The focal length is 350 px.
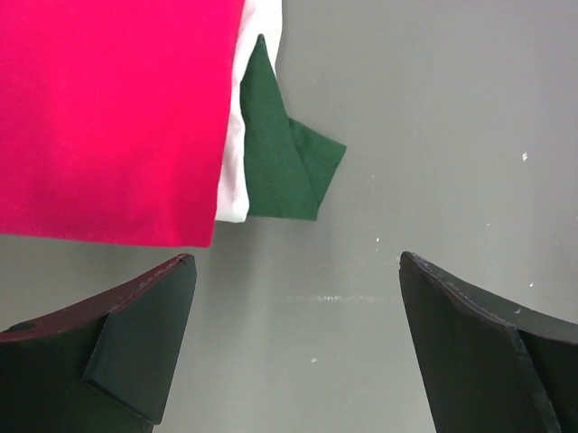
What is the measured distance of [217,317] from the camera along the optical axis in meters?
0.21

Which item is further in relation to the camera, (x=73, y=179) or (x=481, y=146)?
(x=481, y=146)

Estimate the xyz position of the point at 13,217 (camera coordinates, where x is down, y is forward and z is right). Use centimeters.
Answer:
(0.0, 16.1, -13.0)

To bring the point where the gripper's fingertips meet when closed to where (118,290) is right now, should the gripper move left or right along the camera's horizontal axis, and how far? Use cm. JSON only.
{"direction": "left", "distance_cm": 5.3}

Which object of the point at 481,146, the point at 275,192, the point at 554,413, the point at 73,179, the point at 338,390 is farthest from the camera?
the point at 481,146

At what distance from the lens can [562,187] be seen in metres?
0.30

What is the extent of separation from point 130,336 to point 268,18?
19.2 centimetres

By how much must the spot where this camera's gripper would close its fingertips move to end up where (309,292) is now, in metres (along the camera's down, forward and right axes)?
(0.031, 0.084, 0.009)

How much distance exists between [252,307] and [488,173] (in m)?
0.21

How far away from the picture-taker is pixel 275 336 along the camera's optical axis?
22.5cm

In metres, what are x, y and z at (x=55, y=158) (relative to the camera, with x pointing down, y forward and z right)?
(-0.029, 0.169, -0.116)

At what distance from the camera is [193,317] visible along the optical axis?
0.21 metres

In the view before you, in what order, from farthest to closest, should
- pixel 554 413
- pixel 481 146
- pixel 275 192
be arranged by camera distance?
pixel 481 146 → pixel 275 192 → pixel 554 413

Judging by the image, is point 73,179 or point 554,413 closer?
point 554,413

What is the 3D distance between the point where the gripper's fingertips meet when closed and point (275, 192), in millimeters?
68

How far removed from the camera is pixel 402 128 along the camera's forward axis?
25.9 centimetres

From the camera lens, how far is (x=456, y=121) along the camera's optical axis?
27.4cm

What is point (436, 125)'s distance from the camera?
0.27m

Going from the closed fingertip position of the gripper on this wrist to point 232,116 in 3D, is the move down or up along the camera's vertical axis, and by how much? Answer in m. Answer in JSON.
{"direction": "up", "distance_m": 0.075}

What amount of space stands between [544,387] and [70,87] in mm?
214

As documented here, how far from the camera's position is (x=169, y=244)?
18.5 centimetres

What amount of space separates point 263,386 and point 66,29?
0.23 meters

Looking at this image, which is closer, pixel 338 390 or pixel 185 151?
pixel 185 151

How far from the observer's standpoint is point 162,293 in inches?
4.52

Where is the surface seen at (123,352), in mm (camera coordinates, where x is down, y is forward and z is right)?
(35, 90, -44)

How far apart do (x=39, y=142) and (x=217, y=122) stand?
0.09 meters

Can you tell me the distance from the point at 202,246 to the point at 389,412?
17.9 centimetres
